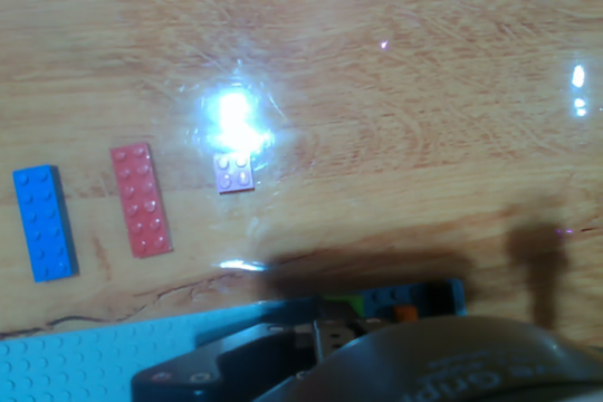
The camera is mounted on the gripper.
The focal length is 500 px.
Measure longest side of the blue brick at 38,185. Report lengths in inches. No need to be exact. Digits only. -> 2
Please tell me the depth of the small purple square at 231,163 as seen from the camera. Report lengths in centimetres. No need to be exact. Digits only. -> 22
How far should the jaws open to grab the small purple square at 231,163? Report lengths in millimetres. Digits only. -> 15
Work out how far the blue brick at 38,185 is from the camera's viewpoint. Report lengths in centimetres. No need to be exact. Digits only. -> 22
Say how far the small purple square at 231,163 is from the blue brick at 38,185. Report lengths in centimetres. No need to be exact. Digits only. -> 8
